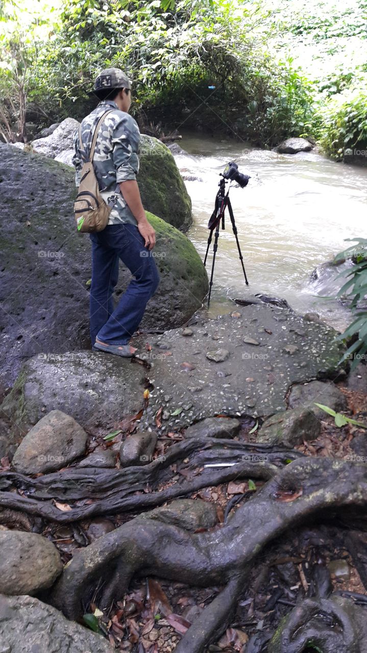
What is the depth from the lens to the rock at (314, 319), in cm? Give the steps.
Edges: (303, 317), (325, 323)
Physical size across the view ≈ 18.9 cm
Size in the image = √((325 - 303)² + (323 - 317)²) = 23 px
Focal length ≈ 500 px
Distance = focal length · physical size / size in the image = 500 · 18.9 / 23 = 410.9 cm
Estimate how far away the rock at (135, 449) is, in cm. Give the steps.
Edges: (119, 449), (154, 449)
Physical size across the view ≈ 20.5 cm
Size in the image = 154 - 119 = 35 px
Distance = focal length · physical size / size in the image = 500 · 20.5 / 35 = 292.9 cm
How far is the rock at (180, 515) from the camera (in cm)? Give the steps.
Edges: (143, 513), (217, 520)
Physical size across the view ≈ 36.3 cm
Size in the image = √((217 - 143)² + (520 - 513)²) = 74 px
Distance = focal length · physical size / size in the image = 500 · 36.3 / 74 = 245.3 cm
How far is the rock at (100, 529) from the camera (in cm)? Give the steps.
Edges: (86, 536), (112, 522)
Physical size across the view ≈ 15.0 cm
Size in the image = √((112 - 86)² + (536 - 522)²) = 30 px
Distance = focal length · physical size / size in the image = 500 · 15.0 / 30 = 250.0 cm
